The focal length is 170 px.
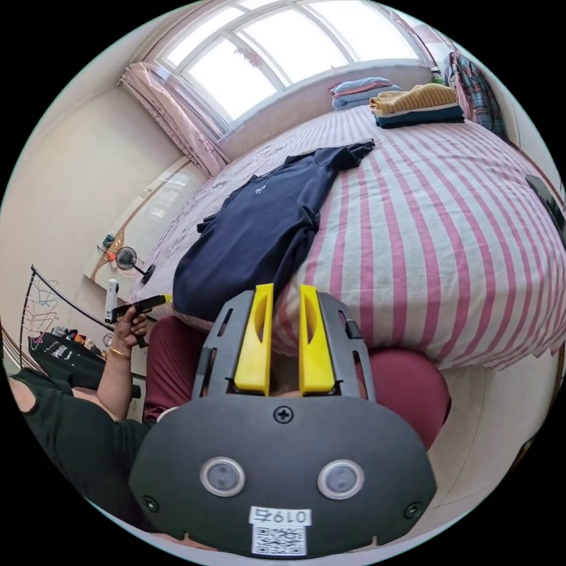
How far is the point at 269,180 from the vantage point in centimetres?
48.6

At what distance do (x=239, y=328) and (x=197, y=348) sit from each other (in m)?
0.484

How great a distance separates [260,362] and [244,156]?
1964 mm

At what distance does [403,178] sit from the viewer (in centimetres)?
19.1

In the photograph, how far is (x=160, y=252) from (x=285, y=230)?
4.337 ft

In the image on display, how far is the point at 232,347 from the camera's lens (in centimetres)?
7.1

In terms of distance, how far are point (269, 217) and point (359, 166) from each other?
0.748 feet

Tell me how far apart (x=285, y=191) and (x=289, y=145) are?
625mm

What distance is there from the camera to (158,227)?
132.7 cm

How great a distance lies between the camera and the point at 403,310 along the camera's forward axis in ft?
0.446

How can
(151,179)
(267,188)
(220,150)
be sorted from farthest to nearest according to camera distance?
(220,150)
(151,179)
(267,188)

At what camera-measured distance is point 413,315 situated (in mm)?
132

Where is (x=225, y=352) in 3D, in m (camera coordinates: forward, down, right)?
(0.069, 0.029, -0.027)

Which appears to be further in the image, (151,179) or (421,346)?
(151,179)

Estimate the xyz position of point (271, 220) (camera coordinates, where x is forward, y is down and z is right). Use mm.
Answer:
(334, -142, -27)

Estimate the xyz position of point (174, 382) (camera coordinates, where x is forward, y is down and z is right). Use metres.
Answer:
(0.355, 0.261, -0.303)

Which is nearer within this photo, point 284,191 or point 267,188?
point 284,191

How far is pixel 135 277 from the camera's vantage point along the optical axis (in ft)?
3.804

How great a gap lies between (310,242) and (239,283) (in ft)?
0.425

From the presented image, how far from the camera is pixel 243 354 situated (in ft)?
0.230

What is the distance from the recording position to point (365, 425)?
39 mm

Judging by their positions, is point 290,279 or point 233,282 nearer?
point 290,279

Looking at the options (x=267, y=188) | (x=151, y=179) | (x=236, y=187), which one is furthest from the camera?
(x=151, y=179)
